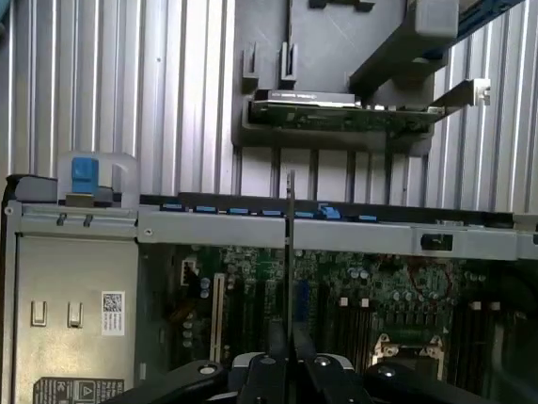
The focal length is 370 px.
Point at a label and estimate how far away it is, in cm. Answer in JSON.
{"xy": [113, 299], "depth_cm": 20.9}
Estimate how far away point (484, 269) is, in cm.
38.3
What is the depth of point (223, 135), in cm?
37.2
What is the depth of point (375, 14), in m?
0.37
